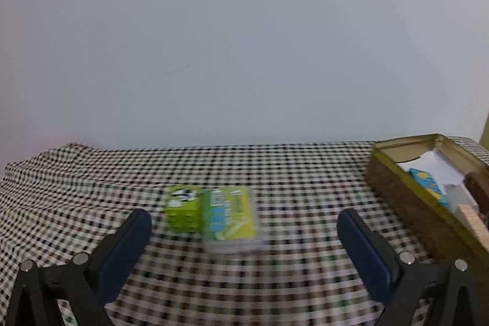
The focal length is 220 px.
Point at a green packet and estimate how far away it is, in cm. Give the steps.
Location: (230, 219)
Edges: (202, 223), (257, 216)
Apparent span = sqrt((257 - 202)^2 + (223 - 216)^2) = 55 px
Real span: about 4.7 cm
Distance from the camera = focal length * real span / apparent span = 220 * 4.7 / 55 = 18.8 cm
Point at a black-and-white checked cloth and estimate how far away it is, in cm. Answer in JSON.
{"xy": [293, 307], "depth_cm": 13.2}
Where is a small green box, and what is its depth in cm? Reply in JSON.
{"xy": [183, 202], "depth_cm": 19.5}
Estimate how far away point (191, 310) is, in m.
0.129
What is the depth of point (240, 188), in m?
0.221
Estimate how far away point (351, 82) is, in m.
0.341
